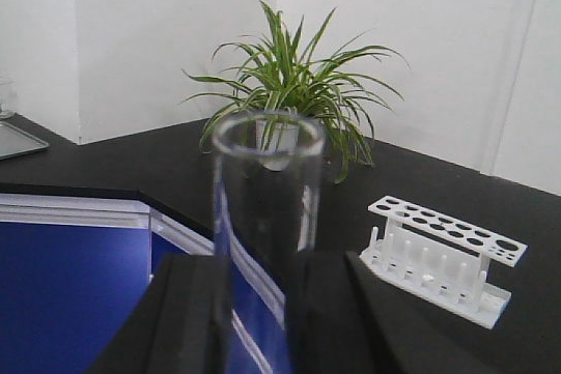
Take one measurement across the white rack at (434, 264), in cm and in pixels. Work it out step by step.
Physical size ≈ 13.2 cm
Endpoints: (422, 297), (453, 218)
Size in the image = √((453 − 422)² + (297 − 218)²) = 85 px
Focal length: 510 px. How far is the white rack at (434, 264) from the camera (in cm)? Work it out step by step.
Distance = focal length × physical size ÷ size in the image = 510 × 13.2 ÷ 85 = 79.2 cm
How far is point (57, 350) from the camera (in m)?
1.185
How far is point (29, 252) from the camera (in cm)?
109.8
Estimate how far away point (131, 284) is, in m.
1.135
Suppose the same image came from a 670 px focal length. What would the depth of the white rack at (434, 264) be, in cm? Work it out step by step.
Distance = focal length × physical size ÷ size in the image = 670 × 13.2 ÷ 85 = 104.0 cm
